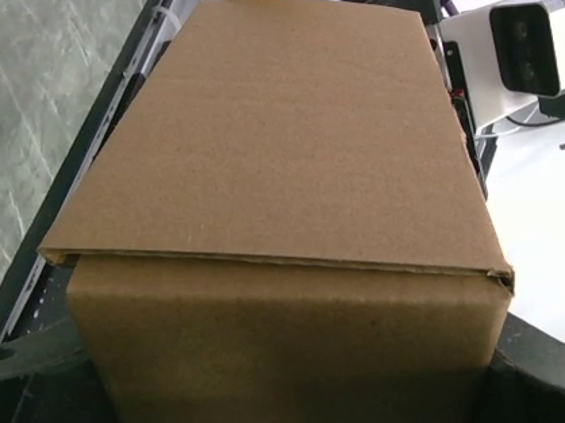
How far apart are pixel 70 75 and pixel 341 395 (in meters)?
0.43

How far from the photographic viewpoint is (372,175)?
0.266ft

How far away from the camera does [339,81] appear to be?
105 mm

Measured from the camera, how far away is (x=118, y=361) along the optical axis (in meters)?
0.07

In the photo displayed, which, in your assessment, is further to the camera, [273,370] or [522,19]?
[522,19]

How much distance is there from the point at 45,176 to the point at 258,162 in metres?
0.36

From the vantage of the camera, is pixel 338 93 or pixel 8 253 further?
pixel 8 253

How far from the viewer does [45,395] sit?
67 mm

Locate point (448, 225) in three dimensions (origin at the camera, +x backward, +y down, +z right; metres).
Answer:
(-0.072, 0.002, 0.023)

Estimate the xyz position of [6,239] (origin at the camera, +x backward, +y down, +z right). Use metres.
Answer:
(-0.361, 0.018, -0.179)

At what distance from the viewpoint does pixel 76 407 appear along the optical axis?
0.243 feet

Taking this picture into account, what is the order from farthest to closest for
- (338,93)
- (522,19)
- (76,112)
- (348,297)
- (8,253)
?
(76,112) > (8,253) > (522,19) > (338,93) > (348,297)

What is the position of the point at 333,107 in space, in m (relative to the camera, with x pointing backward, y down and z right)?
(-0.097, -0.019, 0.010)

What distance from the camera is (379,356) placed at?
72 mm

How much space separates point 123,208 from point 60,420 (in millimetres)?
28

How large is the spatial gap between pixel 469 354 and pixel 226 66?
0.07m

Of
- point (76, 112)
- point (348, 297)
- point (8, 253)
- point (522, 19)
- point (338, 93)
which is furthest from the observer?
point (76, 112)

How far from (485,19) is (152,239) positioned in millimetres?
226

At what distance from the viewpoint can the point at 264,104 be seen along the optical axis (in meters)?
0.10

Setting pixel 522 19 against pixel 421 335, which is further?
pixel 522 19

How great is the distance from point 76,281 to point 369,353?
0.04m

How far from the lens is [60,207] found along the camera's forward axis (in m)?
0.42

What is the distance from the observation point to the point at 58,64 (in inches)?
17.08
